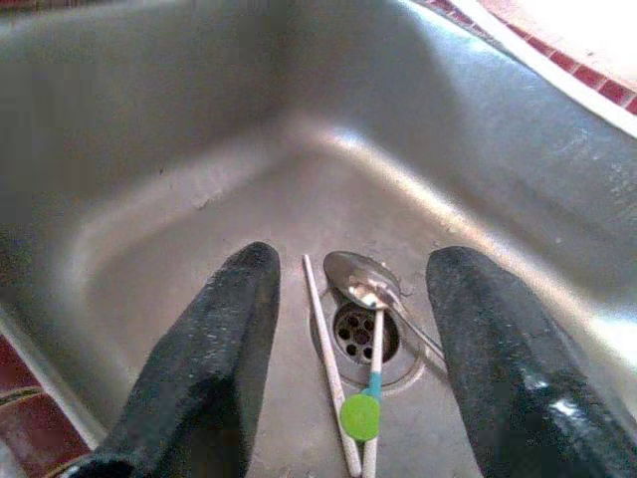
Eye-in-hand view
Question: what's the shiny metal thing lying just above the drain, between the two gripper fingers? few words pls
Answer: a metal spoon

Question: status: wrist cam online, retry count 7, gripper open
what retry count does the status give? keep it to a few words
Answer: 7 retries

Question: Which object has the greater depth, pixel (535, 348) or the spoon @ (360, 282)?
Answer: the spoon @ (360, 282)

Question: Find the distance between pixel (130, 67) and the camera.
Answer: 22.7 centimetres

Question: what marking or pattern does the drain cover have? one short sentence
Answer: It has a pattern of small round holes.

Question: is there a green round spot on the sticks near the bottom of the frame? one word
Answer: Yes

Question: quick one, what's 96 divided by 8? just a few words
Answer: 12

